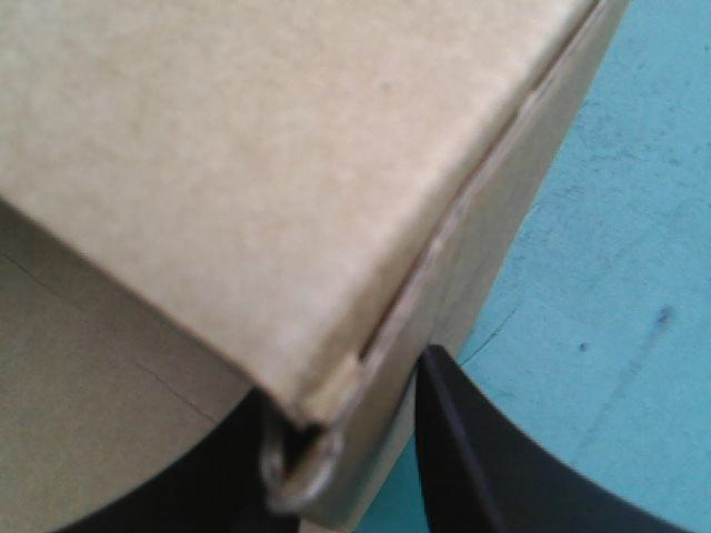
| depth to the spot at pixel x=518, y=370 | 23.8 centimeters |
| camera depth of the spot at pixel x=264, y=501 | 7.3 centimeters |
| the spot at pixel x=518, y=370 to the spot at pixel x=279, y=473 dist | 18.1 centimeters |
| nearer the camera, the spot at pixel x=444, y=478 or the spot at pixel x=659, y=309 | the spot at pixel x=444, y=478 |
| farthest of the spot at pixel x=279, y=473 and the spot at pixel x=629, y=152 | the spot at pixel x=629, y=152 |
